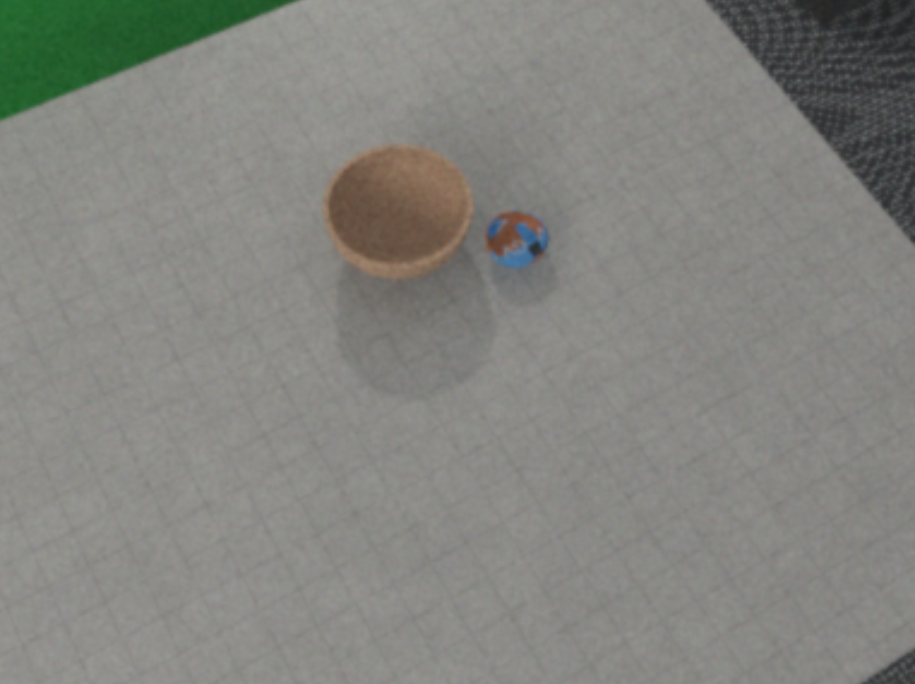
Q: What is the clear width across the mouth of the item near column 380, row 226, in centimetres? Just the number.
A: 11.2
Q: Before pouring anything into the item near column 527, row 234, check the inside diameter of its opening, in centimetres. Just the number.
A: 5.0
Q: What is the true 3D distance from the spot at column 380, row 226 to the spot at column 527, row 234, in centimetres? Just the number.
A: 12.4
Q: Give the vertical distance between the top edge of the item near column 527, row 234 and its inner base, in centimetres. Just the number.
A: 1.4
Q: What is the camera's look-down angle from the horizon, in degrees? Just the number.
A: 62
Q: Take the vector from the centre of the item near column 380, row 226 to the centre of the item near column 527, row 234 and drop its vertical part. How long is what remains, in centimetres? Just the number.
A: 9.8
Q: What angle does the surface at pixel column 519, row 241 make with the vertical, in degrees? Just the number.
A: 89
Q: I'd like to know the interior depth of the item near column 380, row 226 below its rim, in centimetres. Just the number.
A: 4.7
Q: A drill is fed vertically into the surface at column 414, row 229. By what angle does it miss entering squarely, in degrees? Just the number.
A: 0
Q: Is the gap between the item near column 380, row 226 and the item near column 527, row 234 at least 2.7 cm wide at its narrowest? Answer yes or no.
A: No
